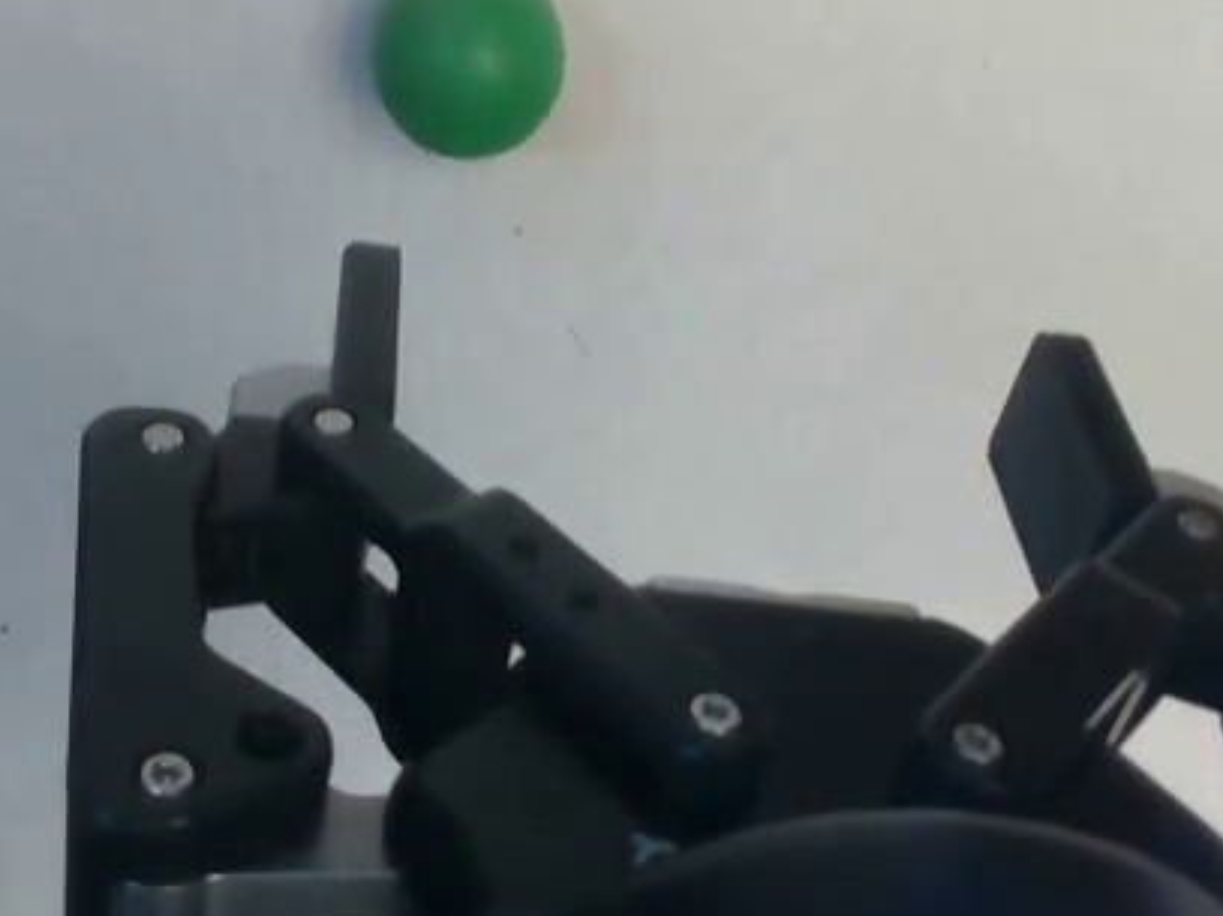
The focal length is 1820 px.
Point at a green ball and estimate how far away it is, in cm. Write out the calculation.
Position in the image: (470, 49)
Edges: (368, 52), (566, 52)
Span in the image = 566 - 368 = 198 px
Physical span ≈ 4.3 cm
Depth = focal length · physical span / span in the image = 1820 · 4.3 / 198 = 39.5 cm
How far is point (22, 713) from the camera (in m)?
0.572
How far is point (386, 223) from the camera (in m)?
0.456
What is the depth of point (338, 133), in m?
0.441
